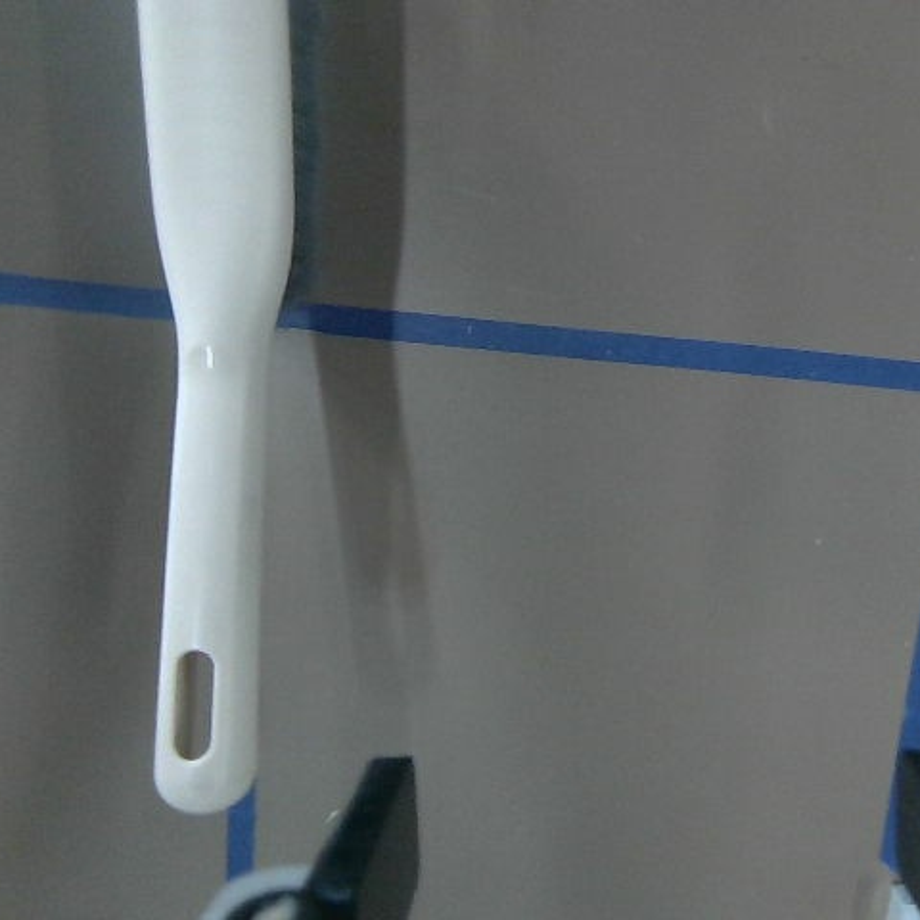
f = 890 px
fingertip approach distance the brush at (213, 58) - 0.083 m
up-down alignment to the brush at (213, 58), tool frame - 0.154 m up
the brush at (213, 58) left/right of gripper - left
